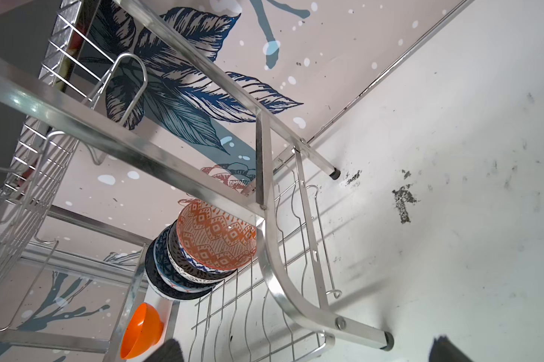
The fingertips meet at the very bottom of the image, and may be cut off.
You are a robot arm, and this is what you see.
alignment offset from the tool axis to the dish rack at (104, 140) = left by 10.2 cm and up by 5.8 cm
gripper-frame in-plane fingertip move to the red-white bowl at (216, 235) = left by 14.1 cm and down by 13.4 cm
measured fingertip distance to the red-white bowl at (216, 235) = 34.5 cm
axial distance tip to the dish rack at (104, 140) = 7.0 cm
